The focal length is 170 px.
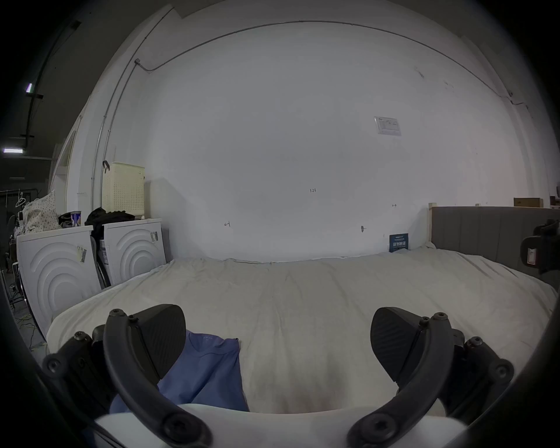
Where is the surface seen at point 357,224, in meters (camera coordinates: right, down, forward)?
(0.545, -0.003, 1.092)

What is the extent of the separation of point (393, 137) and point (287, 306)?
138.6 centimetres

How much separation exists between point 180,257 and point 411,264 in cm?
171.5

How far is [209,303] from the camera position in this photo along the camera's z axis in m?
0.530

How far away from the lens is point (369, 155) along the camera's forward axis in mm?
1041

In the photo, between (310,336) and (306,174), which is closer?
(310,336)

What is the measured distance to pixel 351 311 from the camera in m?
0.440

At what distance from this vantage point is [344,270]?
79.6 centimetres

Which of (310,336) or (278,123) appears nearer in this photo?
(310,336)

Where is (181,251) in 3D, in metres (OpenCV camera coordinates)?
(-0.875, 0.235, 1.302)

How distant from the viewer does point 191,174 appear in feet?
4.059

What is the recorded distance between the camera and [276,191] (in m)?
1.152

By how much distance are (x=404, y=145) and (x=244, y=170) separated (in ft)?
4.207

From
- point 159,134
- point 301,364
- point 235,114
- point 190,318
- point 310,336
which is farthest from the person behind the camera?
point 159,134

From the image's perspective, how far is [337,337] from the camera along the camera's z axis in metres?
0.338

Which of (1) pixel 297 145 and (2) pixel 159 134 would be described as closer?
(1) pixel 297 145

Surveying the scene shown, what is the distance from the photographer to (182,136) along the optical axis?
1.226 metres

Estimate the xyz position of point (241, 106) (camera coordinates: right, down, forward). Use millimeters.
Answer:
(-323, -983, 1131)

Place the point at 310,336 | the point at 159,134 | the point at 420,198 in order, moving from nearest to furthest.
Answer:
the point at 310,336 → the point at 420,198 → the point at 159,134

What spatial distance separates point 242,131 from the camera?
114.9cm

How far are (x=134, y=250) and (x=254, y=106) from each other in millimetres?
1422

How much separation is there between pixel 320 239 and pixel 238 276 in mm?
612

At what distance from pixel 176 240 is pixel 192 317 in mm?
1103
